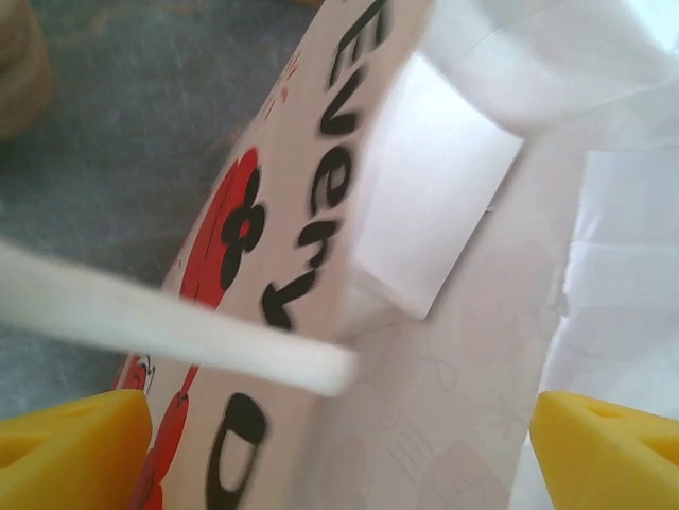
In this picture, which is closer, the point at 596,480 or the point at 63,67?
the point at 596,480

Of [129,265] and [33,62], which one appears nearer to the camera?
[33,62]

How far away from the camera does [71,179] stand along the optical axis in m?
0.261

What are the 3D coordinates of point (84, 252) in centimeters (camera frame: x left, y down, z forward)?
(15.7, -0.2, 26.0)

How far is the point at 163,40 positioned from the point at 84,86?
0.067 m

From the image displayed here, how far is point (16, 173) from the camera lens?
24.7cm

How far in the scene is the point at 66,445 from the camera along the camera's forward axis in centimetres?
6.7

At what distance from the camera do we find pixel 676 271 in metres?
0.151

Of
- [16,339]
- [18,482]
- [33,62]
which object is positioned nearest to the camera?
[18,482]

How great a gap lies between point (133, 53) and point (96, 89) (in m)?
0.038

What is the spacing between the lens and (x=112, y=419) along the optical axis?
3.16 inches

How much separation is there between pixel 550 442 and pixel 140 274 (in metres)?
0.257

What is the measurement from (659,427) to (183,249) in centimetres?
26.2

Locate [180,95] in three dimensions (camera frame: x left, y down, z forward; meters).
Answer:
(0.111, -0.116, 0.301)

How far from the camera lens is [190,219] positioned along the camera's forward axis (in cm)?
29.4

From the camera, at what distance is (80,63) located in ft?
0.888

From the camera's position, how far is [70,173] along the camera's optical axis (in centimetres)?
26.1
